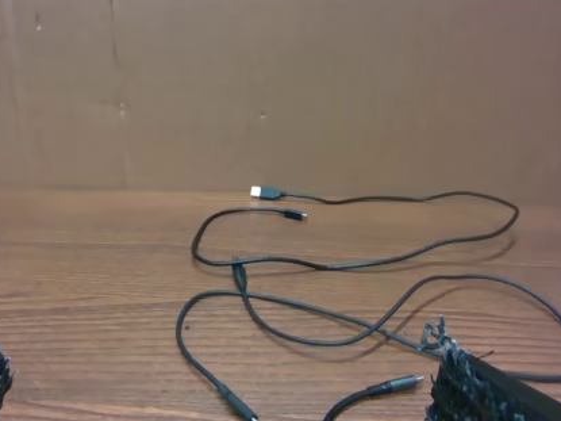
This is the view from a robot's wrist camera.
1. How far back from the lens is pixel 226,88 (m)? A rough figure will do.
about 0.58 metres
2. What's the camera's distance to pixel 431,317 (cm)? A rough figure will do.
about 41 centimetres
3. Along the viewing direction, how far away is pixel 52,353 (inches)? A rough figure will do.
about 13 inches
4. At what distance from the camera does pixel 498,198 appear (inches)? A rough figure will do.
about 26 inches
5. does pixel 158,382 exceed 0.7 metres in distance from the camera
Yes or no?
no
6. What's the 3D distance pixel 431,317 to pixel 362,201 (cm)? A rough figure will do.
about 25 centimetres
